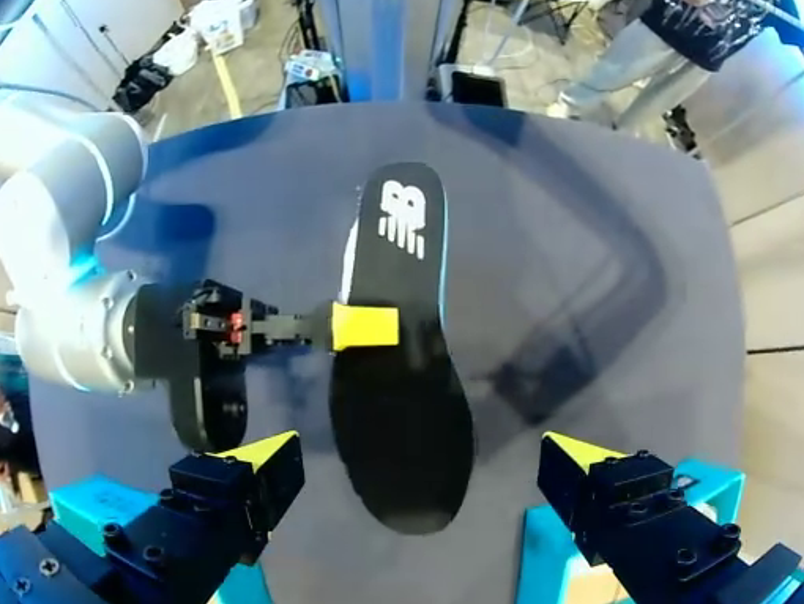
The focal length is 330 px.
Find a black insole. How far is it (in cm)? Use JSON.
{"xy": [399, 406], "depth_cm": 19.6}
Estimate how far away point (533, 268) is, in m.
0.453
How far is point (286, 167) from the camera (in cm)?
44.1
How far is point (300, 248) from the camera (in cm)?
42.7
